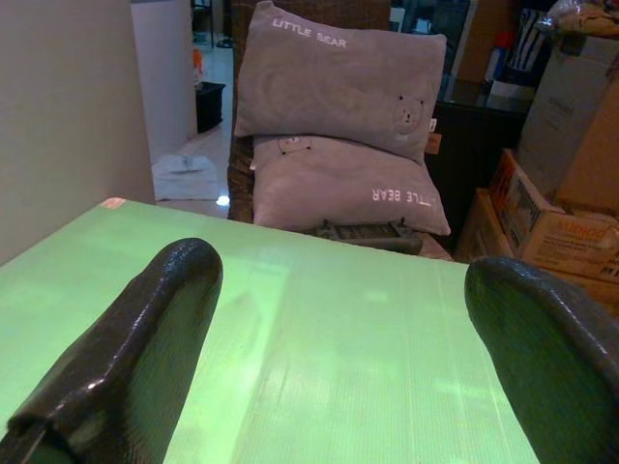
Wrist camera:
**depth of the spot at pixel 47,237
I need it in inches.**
It's roughly 17.7 inches from the lens.

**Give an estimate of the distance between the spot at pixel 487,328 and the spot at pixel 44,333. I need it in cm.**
approx 37.2 centimeters

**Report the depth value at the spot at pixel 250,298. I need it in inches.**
Maybe 16.0 inches.

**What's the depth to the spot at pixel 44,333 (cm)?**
Close to 33.8 centimeters.

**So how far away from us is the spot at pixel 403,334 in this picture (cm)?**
Somewhere near 38.6 centimeters.

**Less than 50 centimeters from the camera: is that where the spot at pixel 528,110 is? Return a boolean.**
False

